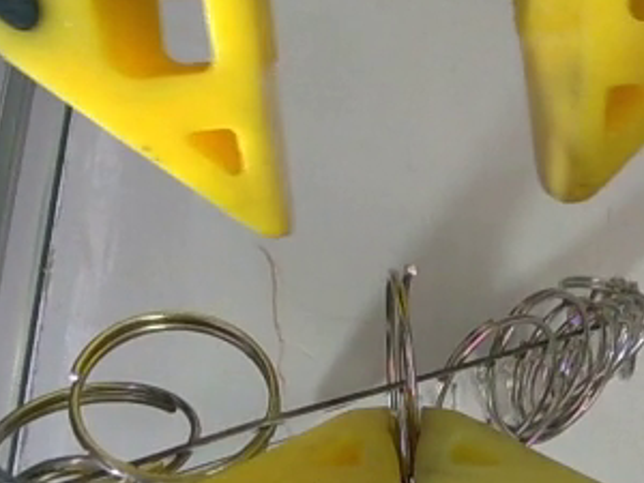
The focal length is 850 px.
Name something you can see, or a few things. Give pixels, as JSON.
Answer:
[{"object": "keyring", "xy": [567, 346]}]

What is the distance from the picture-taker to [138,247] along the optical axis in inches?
10.01

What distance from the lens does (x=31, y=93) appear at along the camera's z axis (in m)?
0.267

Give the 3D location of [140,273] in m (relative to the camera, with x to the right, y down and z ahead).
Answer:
(-0.052, 0.009, 0.253)

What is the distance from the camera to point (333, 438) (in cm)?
8.5

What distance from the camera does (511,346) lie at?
23.9 cm

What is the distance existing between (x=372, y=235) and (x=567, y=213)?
0.059m

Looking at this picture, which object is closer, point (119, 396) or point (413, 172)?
point (119, 396)

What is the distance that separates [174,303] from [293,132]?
0.062 meters

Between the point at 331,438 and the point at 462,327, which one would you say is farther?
the point at 462,327

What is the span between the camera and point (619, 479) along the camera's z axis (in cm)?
23.4

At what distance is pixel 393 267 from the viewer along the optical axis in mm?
249

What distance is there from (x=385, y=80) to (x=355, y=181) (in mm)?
35

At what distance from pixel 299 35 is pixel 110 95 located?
19.1 cm

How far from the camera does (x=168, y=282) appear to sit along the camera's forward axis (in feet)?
0.825

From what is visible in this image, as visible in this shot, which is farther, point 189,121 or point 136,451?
point 136,451

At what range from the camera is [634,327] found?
0.236 m

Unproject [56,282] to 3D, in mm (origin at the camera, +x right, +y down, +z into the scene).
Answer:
(-76, 11, 253)
